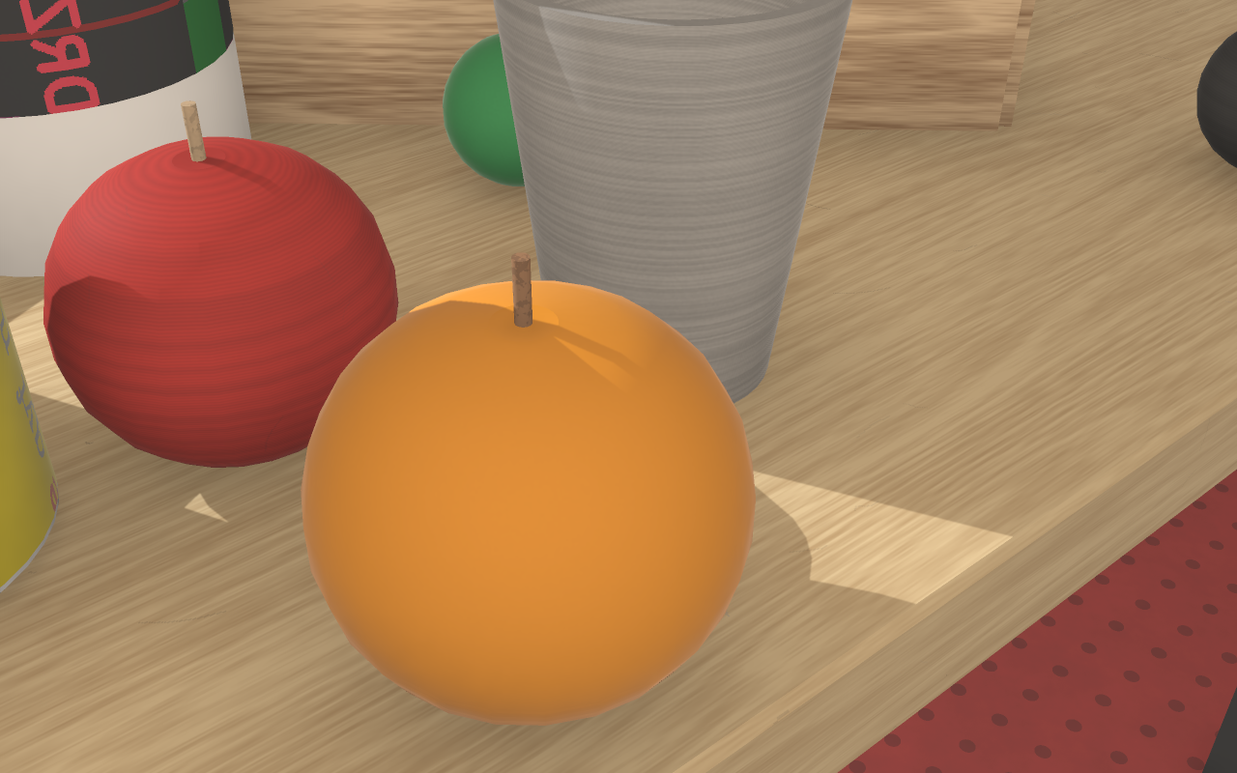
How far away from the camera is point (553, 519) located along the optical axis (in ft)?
0.532

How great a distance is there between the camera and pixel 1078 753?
133.4 centimetres

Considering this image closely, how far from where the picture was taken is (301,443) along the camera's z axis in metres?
0.236

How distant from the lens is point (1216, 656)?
1445 millimetres

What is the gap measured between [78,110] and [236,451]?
4.26 inches

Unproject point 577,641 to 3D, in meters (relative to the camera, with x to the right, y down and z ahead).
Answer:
(-0.005, 0.033, 0.167)

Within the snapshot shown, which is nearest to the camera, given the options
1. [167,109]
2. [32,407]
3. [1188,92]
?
[32,407]

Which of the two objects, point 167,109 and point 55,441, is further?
point 167,109

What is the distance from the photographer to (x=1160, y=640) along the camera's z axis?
1465 millimetres

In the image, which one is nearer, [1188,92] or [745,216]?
[745,216]

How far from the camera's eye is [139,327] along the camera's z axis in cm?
21.3

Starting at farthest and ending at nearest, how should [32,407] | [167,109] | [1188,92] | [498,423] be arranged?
[1188,92], [167,109], [32,407], [498,423]

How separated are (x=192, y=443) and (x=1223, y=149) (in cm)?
27.5

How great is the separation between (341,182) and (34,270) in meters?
0.110

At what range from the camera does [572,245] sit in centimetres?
24.3

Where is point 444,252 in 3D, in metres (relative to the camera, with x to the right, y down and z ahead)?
(-0.043, -0.033, 0.319)

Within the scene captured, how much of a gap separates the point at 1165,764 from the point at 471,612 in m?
1.341

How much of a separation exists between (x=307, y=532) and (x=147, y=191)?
0.075 meters

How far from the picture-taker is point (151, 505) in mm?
240

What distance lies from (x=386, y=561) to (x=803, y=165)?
11.5 centimetres

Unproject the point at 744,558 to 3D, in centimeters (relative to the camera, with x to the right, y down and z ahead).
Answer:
(1.8, 2.5, 18.7)

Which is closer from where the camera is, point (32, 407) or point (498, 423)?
point (498, 423)

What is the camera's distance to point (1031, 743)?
134.4 cm
